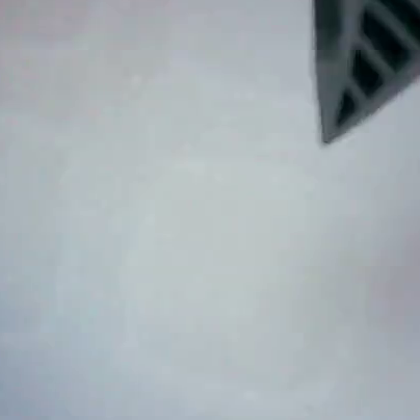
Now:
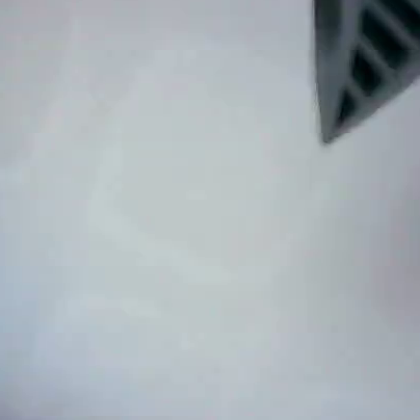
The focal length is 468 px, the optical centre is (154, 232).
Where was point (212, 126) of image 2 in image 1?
[160, 42]
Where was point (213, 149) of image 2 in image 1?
[164, 68]
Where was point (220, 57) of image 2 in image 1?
out of view
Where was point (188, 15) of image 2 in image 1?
out of view
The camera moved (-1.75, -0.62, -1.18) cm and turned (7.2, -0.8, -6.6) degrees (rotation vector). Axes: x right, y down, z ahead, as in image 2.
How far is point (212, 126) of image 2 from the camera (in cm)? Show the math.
Match in image 1: (160, 42)
Lens distortion: small
Corrected for the turn = (160, 42) rotated by (-7.2, 0.8, 6.6) degrees = (184, 110)
Disparity in x = 184 − 212 = -28 px
Pixels from centre = 184 − 154 = 30 px
Depth = (focal length × move right − pixels from centre × move ahead) ÷ disparity = (468 × (-1.75) − 30 × (-1.18)) ÷ (-28) = (-819 − (-35.4)) ÷ (-28) = -783.6 ÷ (-28) = 28.0 cm
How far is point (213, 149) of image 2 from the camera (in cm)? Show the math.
Match in image 1: (164, 68)
Lens distortion: small
Corrected for the turn = (164, 68) rotated by (-7.2, 0.8, 6.6) degrees = (185, 134)
Disparity in x = 185 − 213 = -28 px
Pixels from centre = 185 − 154 = 31 px
Depth = (focal length × move right − pixels from centre × move ahead) ÷ disparity = (468 × (-1.75) − 31 × (-1.18)) ÷ (-28) = (-819 − (-36.58)) ÷ (-28) = -782.42 ÷ (-28) = 27.9 cm
